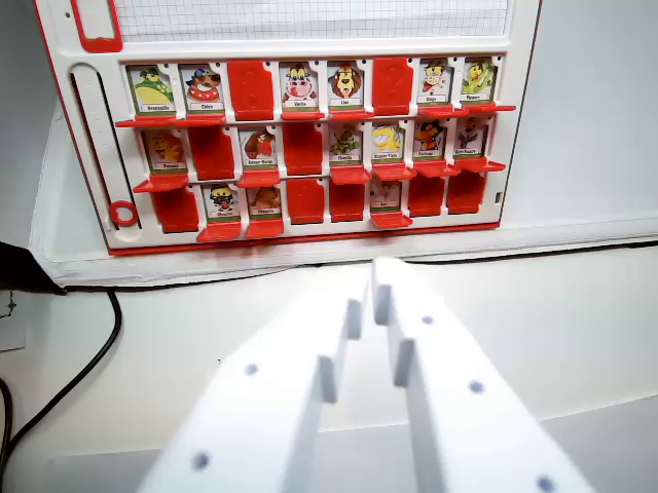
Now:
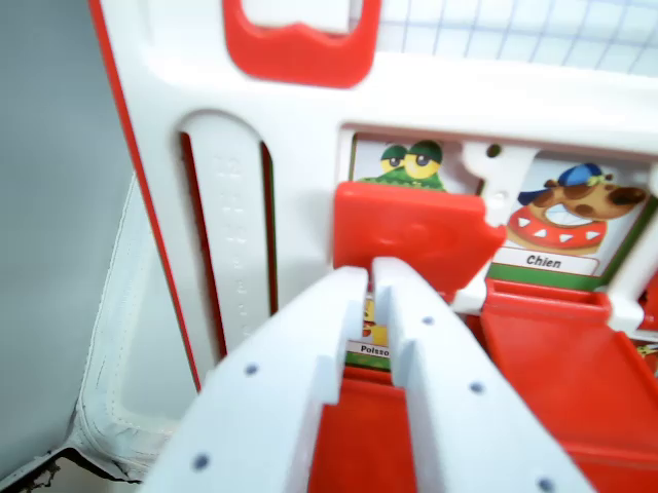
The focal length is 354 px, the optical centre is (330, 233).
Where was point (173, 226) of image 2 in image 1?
[71, 109]
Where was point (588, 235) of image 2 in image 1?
[214, 93]
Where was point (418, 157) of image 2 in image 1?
[151, 74]
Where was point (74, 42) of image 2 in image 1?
[12, 72]
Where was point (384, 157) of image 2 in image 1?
[140, 75]
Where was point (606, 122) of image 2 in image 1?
[187, 52]
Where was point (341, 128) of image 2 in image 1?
[120, 64]
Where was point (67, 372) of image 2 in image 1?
[19, 239]
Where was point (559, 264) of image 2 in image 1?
[212, 106]
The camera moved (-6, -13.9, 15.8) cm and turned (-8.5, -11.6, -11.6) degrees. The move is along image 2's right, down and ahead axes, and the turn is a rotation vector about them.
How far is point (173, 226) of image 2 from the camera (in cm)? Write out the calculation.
In image 1: (71, 109)
Lens distortion: small
Without the rotation = (71, 109) rotated by (8.5, 11.6, 11.6) degrees = (187, 23)
Shift in y = 23 - 226 = -203 px
Pixels from centre = 23 - 233 = -210 px
Depth = (focal length * move down - pixels from centre * move ahead) / shift = (354 * (-13.9) - (-210) * 15.8) / (-203) = (-4920.6 - (-3318)) / (-203) = -1602.6 / (-203) = 7.9 cm
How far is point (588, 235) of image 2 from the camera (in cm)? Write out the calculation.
In image 1: (214, 93)
Lens distortion: small
Without the rotation = (214, 93) rotated by (8.5, 11.6, 11.6) degrees = (320, 20)
Shift in x = 320 - 588 = -268 px
Pixels from centre = 320 - 330 = -10 px
Depth = (focal length * move right - pixels from centre * move ahead) / shift = (354 * (-6) - (-10) * 15.8) / (-268) = (-2124 - (-158)) / (-268) = -1966 / (-268) = 7.3 cm
